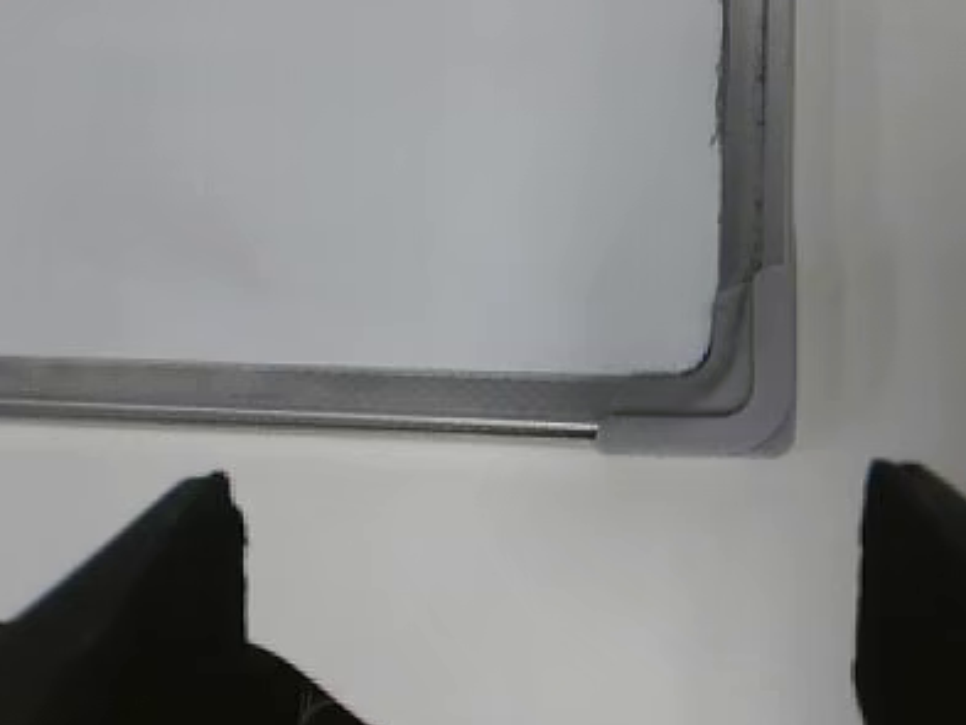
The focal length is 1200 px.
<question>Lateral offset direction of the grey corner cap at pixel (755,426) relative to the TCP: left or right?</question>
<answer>right</answer>
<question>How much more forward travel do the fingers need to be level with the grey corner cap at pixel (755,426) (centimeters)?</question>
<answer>15.1 cm</answer>
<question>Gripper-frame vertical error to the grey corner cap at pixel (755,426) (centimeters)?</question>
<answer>down: 7.6 cm</answer>
